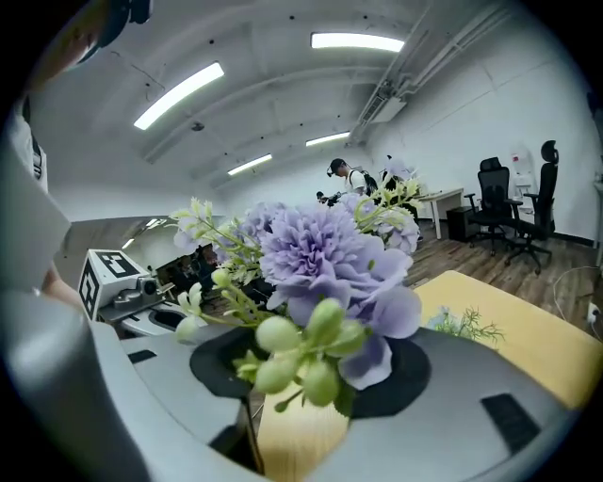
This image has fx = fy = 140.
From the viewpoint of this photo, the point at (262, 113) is two hundred forty-eight centimetres away.
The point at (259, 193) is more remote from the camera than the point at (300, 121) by one hundred seventy-nine centimetres.
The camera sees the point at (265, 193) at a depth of four hundred ninety-three centimetres.
